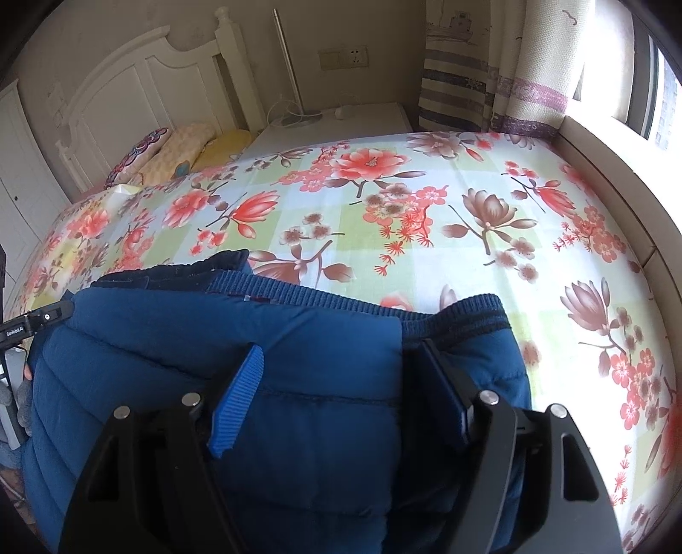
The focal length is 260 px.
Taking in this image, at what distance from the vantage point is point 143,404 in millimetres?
100

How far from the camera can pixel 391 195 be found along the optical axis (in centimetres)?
23.0

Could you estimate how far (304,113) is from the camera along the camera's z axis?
83.7cm

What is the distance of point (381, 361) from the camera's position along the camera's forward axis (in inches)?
4.41

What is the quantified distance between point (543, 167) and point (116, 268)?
55.7 cm

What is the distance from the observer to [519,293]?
0.151 metres

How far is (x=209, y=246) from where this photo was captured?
23.1cm

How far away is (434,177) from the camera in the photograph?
0.787 ft

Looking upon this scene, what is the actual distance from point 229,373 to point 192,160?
981mm

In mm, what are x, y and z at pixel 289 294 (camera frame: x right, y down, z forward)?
(-29, 8, 146)

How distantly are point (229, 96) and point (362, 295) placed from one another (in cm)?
106.0

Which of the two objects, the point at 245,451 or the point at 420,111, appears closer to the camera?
the point at 245,451

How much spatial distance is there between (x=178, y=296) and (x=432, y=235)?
18.2 centimetres

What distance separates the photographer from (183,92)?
2.416 ft

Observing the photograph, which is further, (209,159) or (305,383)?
(209,159)

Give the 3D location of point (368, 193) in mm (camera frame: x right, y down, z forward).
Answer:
(26, -82, 237)

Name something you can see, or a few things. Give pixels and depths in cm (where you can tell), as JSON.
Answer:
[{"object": "bed", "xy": [426, 222], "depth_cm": 20.3}, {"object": "white nightstand", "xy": [341, 124], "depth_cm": 72.1}, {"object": "white headboard", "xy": [128, 98]}]

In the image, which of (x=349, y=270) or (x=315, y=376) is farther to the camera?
(x=349, y=270)
